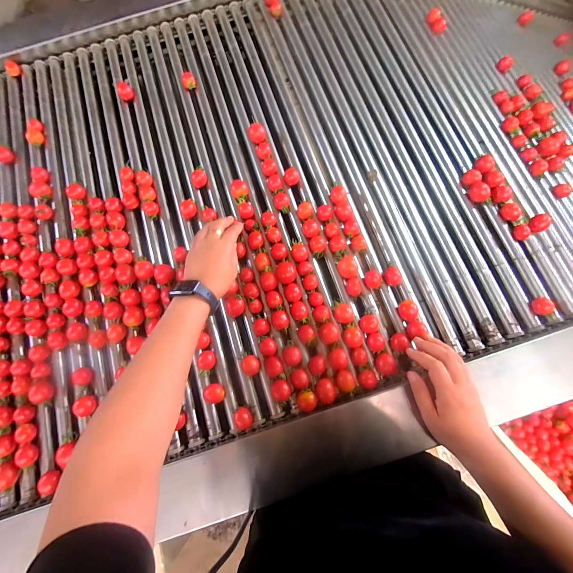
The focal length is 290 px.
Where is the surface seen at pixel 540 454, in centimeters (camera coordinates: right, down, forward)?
(61.6, 40.7, 71.4)

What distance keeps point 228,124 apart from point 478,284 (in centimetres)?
52.7

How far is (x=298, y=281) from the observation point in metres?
0.480

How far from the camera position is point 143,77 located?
1.977ft

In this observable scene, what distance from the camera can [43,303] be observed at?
0.482 m

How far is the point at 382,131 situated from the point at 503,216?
25.5 cm

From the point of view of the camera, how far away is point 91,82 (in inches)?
23.80

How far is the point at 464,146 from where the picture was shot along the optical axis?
1.730 feet

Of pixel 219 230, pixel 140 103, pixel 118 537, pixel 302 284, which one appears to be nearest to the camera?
pixel 118 537

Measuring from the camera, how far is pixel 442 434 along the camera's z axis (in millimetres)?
354

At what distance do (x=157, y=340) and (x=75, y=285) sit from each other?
25.0cm

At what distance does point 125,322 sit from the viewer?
18.13 inches

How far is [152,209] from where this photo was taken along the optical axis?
51.2 cm

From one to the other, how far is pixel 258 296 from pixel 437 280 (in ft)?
0.939

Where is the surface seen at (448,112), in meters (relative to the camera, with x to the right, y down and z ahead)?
(0.304, -0.325, 0.551)

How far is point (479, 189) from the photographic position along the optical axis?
0.477 metres

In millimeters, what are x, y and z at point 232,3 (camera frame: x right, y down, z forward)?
(-118, -613, 637)

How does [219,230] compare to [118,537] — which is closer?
[118,537]

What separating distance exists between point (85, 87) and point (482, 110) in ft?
2.619

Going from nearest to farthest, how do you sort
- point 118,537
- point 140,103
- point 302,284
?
1. point 118,537
2. point 302,284
3. point 140,103

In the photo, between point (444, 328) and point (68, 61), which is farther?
point (68, 61)

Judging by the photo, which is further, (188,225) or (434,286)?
(188,225)
